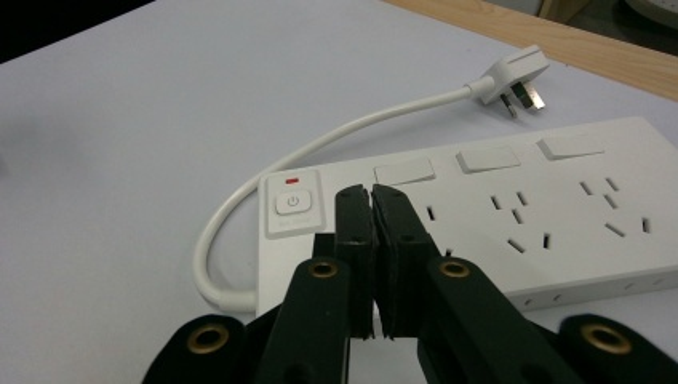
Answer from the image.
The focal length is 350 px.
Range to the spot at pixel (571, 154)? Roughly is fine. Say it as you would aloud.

Seven inches

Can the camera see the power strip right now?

Yes

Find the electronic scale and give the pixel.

Not in view

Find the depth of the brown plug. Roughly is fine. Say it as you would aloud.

Not in the image

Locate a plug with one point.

(510, 76)

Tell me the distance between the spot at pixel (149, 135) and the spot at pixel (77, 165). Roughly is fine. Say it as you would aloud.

Two inches

